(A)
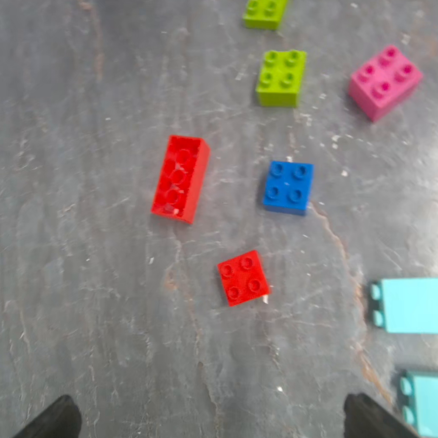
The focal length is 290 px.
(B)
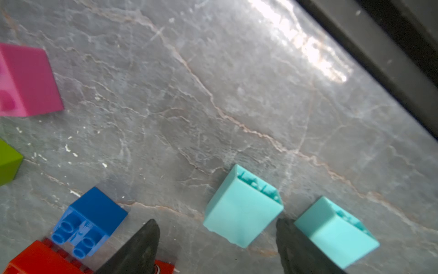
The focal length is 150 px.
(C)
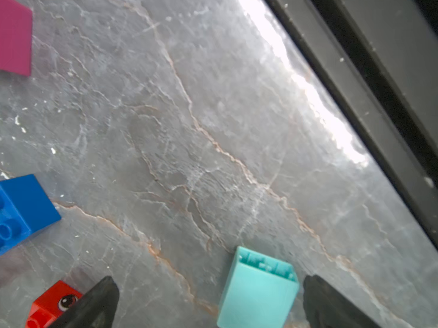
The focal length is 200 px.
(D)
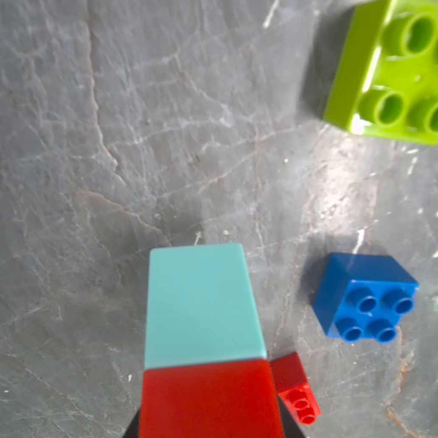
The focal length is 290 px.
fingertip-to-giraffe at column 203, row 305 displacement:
0.3 centimetres left / 3.4 centimetres up / 0.6 centimetres forward
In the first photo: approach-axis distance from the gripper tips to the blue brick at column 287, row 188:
14.0 centimetres
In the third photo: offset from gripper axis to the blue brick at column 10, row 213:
11.0 centimetres left / 1.9 centimetres up
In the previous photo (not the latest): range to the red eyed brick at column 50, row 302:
12.4 centimetres
